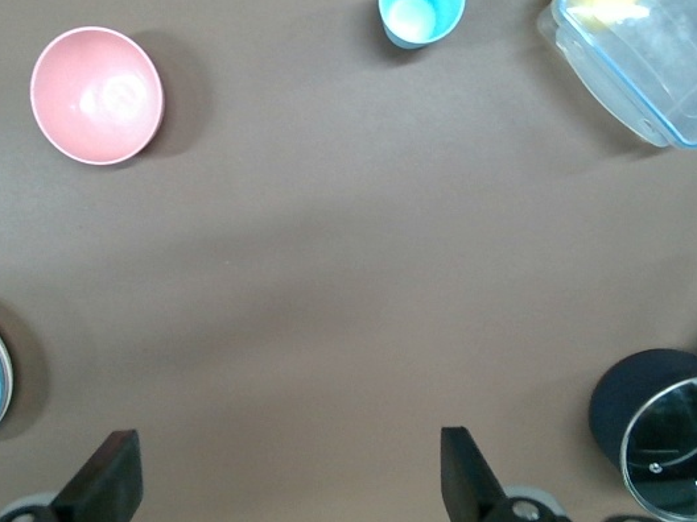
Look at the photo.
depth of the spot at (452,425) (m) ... 0.63
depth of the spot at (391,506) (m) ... 0.65
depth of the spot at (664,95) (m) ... 0.49
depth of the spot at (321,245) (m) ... 0.58
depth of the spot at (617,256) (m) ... 0.58
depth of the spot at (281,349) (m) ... 0.61
